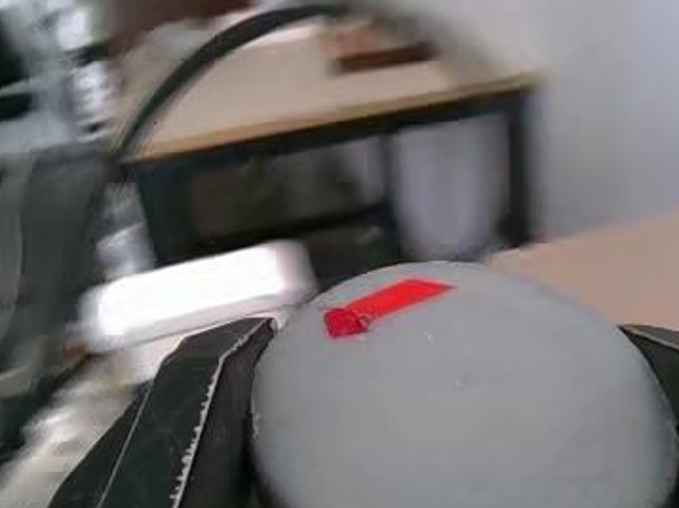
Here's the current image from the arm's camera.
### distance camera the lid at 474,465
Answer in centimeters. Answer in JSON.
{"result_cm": 7.4}

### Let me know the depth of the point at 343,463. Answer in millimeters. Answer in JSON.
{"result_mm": 76}

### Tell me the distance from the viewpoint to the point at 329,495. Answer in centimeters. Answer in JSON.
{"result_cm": 7.3}

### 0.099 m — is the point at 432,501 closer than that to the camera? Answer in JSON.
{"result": true}

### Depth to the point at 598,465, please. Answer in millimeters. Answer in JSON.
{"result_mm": 74}

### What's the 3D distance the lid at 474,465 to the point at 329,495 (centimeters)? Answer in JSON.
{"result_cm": 1.5}

